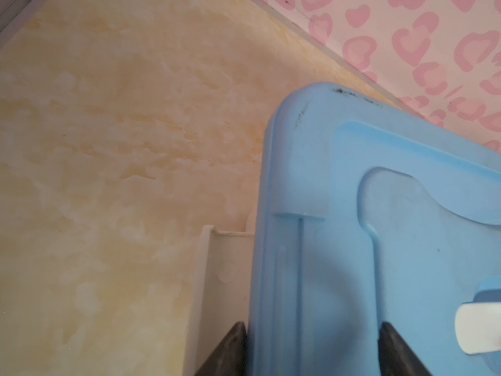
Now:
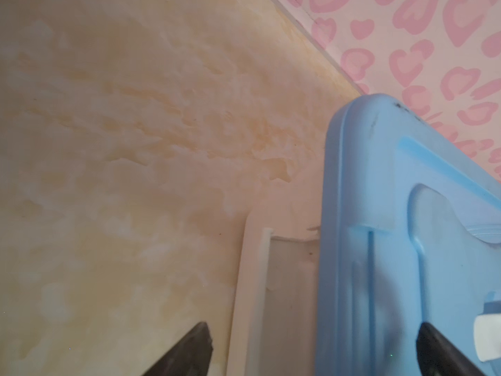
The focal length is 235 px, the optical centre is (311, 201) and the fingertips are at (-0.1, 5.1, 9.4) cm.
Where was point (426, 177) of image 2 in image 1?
[391, 159]
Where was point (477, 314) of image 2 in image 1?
[462, 302]
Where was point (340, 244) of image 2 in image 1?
[265, 232]
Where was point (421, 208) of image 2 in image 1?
[374, 192]
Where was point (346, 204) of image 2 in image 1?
[270, 190]
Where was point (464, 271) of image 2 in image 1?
[441, 252]
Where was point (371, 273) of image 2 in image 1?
[300, 259]
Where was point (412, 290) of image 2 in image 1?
[367, 277]
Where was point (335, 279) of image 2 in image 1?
[258, 262]
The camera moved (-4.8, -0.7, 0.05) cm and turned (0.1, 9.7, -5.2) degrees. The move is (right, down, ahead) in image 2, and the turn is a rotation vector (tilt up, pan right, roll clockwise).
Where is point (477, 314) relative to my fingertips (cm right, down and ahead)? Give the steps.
In image 1: (462, 302)
Lens distortion: small
Corrected for the turn = (462, 302) rotated by (-0.1, -9.7, 5.2) degrees = (402, 305)
Disparity in x = 402 - 477 = -75 px
Pixels from centre = 402 - 311 = 91 px
Depth = (focal length * move right - pixels from centre * move ahead) / disparity = (235 * (-4.8) - 91 * 0.05) / (-75) = (-1128 - 4.55) / (-75) = -1132.55 / (-75) = 15.1 cm
Right of the camera ≈ 10.7 cm
Down from the camera ≈ 6.8 cm
Offset = (right, down, depth) - fingertips = (10.7, 6.8, 15.1) - (-0.1, 5.1, 9.4) = (10.8, 1.7, 5.7) cm
Between the fingers? no
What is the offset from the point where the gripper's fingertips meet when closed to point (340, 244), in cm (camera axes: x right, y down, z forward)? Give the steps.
In image 1: (265, 232)
Lens distortion: small
Corrected for the turn = (265, 232) rotated by (-0.1, -9.7, 5.2) degrees = (219, 228)
Disparity in x = 219 - 340 = -121 px
Pixels from centre = 219 - 311 = -92 px
Depth = (focal length * move right - pixels from centre * move ahead) / disparity = (235 * (-4.8) - (-92) * 0.05) / (-121) = (-1128 - (-4.6)) / (-121) = -1123.4 / (-121) = 9.3 cm
Right of the camera = (x - centre x) * depth / focal length = (340 - 311) * 9.3 / 235 = 1.1 cm
Down from the camera = (y - centre y) * depth / focal length = (244 - 201) * 9.3 / 235 = 1.7 cm
Offset = (right, down, depth) - fingertips = (1.1, 1.7, 9.3) - (-0.1, 5.1, 9.4) = (1.2, -3.4, -0.1) cm
Between the fingers? no
